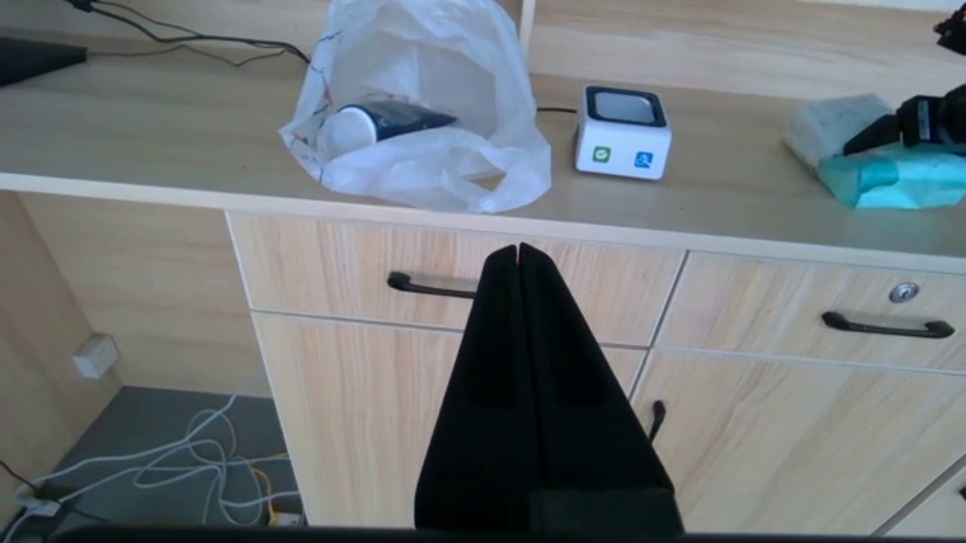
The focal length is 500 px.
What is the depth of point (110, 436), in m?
1.290
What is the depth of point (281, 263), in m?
0.509
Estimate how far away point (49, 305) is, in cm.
113.4
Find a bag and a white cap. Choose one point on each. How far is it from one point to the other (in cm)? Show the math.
Bag: pixel (427, 53), depth ≈ 64.5 cm
White cap: pixel (347, 134), depth ≈ 50.5 cm
Offset across the image ≈ 16.3 cm
Depth offset = 64.5 − 50.5 = 14.0 cm
Distance = √(offset across the image² + depth offset²) = √(16.3² + 14.0²) = 21.5 cm
